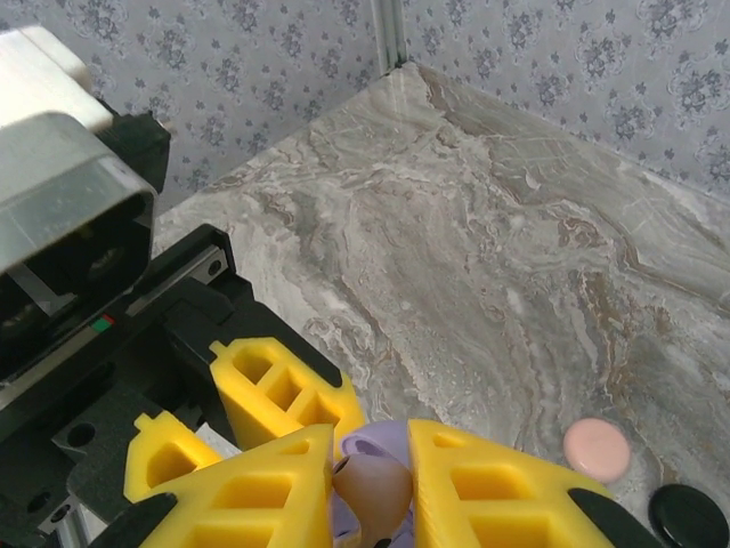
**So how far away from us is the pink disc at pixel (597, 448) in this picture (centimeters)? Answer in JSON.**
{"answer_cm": 35.5}

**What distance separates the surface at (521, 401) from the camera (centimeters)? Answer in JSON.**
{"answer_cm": 40.5}

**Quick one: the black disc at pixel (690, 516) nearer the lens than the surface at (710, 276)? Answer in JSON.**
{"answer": true}

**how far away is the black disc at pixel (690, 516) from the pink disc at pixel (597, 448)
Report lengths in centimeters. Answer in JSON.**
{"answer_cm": 7.0}

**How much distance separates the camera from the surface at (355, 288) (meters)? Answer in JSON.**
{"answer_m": 0.508}

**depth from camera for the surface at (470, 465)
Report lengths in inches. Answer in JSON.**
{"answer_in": 2.8}

